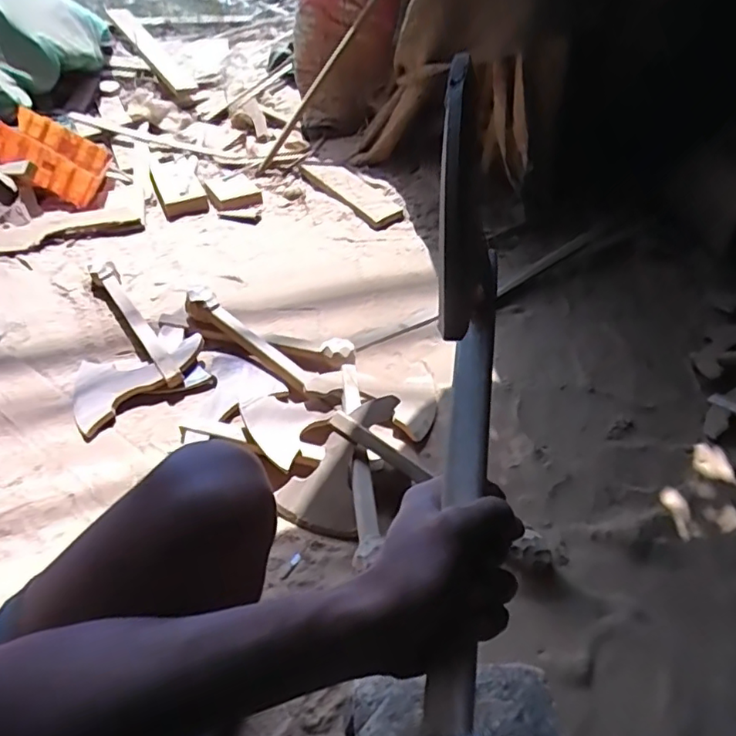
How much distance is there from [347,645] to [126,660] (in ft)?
0.382

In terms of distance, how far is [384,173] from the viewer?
57.87 inches

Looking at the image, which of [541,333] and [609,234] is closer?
[541,333]

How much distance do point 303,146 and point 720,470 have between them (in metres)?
1.246

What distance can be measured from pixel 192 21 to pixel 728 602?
2096mm

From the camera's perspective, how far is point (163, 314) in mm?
1073

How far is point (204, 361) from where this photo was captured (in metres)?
1.034

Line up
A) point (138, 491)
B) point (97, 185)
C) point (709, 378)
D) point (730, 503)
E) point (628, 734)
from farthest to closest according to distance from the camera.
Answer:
point (97, 185) > point (709, 378) > point (730, 503) > point (628, 734) > point (138, 491)

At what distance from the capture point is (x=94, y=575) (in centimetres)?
38.3

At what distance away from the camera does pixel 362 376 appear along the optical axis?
1014 millimetres

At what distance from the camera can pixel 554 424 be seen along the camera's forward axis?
1003mm

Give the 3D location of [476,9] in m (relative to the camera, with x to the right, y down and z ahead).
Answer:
(0.222, -0.732, 1.151)

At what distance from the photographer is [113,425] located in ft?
3.058

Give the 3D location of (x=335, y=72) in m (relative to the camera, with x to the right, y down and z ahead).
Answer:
(-0.079, -0.731, 1.391)

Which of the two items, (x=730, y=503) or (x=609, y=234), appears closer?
(x=730, y=503)

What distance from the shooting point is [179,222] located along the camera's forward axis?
1290 millimetres

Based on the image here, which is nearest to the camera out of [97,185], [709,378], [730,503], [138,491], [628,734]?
[138,491]

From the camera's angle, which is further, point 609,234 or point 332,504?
point 609,234

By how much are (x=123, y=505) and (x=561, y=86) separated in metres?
1.175

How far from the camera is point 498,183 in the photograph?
4.601 ft

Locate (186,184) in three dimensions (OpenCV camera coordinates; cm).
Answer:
(-45.2, -45.7, 140.0)

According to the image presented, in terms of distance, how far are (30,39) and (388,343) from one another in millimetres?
1102

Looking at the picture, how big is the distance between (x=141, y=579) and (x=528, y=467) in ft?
2.309
